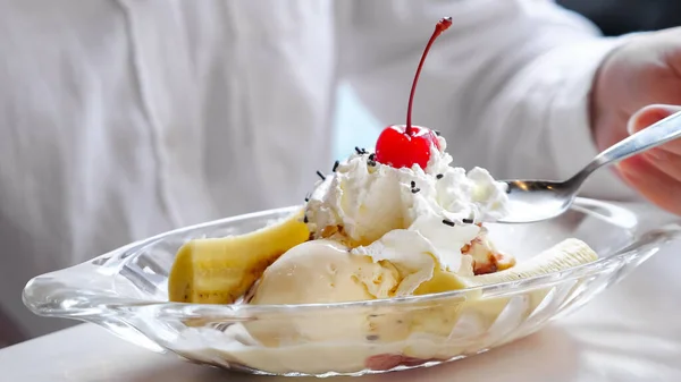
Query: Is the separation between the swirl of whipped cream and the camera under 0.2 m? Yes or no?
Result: No.
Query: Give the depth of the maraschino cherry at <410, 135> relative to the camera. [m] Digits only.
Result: 0.420
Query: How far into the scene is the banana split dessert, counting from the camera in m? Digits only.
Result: 0.383
